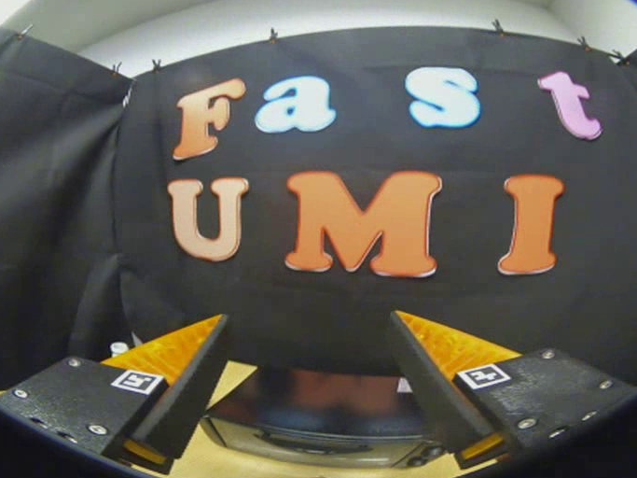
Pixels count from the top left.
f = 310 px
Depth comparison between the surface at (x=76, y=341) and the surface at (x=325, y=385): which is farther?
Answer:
The surface at (x=76, y=341) is further.
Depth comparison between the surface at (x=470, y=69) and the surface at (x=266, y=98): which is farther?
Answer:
The surface at (x=266, y=98) is further.
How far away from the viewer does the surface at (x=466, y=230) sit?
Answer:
The depth is 64.6 centimeters.
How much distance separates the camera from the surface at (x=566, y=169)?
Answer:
The surface at (x=566, y=169) sits about 55.9 centimeters away.
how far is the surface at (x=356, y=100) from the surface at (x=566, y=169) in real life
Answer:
Looks like 59.2 centimeters.
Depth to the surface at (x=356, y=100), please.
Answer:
The surface at (x=356, y=100) sits about 71.4 centimeters away.
